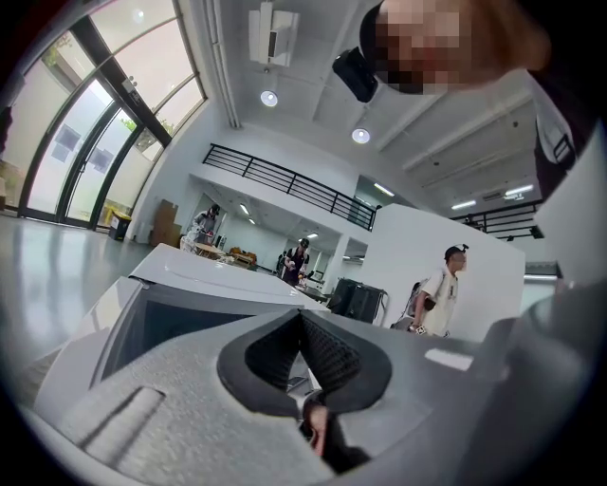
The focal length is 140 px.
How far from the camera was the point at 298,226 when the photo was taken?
15.333ft

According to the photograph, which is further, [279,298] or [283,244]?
[283,244]

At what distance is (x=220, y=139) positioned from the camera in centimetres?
349.6

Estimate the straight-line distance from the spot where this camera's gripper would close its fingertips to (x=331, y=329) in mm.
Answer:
36

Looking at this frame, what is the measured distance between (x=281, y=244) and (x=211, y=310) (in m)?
5.192

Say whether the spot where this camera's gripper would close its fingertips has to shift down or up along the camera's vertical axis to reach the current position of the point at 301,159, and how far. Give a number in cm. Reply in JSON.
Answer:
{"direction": "up", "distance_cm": 246.8}

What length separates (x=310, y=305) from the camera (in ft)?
1.202

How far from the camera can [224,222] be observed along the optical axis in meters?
5.060

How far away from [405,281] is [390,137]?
401.4 cm

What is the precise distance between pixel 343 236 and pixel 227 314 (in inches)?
162.39

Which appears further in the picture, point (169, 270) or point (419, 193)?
point (419, 193)

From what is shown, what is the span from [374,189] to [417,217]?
2.173 meters

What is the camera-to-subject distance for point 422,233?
2.558 meters

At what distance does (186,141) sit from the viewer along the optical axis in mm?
2516

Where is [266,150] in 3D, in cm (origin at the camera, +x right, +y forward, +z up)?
(-103.4, 374.9, 268.2)

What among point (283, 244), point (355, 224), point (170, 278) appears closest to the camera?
point (170, 278)

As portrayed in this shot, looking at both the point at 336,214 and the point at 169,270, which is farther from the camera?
the point at 336,214

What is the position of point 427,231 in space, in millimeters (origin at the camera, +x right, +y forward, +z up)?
(2647, 2467, 217)

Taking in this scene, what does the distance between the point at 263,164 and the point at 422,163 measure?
201.58 inches

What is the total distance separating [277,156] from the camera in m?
3.794

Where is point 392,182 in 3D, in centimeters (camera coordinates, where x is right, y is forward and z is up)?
(311.1, 428.2, 203.2)

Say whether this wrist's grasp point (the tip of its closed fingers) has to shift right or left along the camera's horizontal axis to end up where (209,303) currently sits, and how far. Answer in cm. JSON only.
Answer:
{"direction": "left", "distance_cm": 16.5}

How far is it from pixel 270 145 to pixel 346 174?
2474 millimetres

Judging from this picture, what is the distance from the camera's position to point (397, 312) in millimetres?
2387

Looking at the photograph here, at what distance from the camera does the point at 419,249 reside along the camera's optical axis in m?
2.510

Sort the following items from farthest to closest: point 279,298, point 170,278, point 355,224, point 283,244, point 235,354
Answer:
1. point 283,244
2. point 355,224
3. point 279,298
4. point 170,278
5. point 235,354

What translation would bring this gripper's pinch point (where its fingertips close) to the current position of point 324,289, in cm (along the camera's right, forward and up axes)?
(67.1, 402.7, -140.5)
